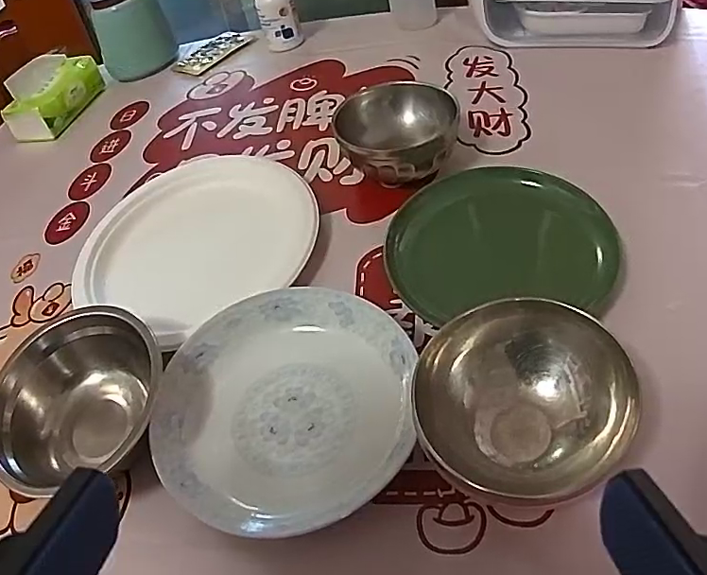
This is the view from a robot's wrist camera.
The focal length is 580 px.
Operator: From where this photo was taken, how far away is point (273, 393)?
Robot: 38.0 centimetres
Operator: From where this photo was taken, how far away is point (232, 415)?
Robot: 37.4 centimetres
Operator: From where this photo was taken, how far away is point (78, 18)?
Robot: 81.2 centimetres
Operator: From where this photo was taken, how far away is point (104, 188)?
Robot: 59.8 centimetres
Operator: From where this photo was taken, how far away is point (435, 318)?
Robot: 38.8 centimetres
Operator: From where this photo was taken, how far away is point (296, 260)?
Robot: 45.1 centimetres
